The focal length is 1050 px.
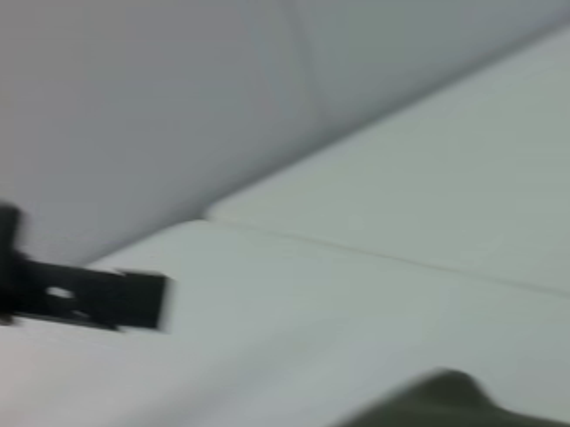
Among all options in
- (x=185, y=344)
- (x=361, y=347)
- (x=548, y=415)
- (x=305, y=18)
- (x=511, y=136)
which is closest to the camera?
(x=548, y=415)

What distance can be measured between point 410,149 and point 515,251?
295mm

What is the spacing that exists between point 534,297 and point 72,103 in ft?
1.482

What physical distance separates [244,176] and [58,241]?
0.188 m

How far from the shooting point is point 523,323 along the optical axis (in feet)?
1.866

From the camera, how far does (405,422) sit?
0.508 m

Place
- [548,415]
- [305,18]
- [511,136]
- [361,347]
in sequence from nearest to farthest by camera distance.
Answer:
[548,415] < [361,347] < [511,136] < [305,18]

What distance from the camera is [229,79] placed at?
38.17 inches

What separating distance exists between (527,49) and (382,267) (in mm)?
540

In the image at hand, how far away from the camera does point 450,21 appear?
110.8 cm

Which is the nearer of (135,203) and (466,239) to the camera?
(466,239)

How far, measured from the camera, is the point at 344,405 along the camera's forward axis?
546mm

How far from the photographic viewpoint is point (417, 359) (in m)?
0.567

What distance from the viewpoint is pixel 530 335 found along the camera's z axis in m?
0.554

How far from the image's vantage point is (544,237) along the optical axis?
671mm

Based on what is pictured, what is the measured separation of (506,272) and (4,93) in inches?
17.19

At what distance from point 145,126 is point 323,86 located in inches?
7.77

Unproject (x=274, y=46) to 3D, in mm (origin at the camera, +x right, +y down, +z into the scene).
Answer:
(-10, -158, 995)

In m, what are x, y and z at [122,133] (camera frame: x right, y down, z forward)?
(-0.138, -0.069, 0.913)

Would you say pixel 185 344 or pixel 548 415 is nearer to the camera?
pixel 548 415

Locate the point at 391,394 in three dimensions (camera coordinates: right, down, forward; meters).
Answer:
(0.055, 0.093, 0.540)

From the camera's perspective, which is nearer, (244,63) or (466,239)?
(466,239)

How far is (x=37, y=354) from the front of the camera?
74.1cm
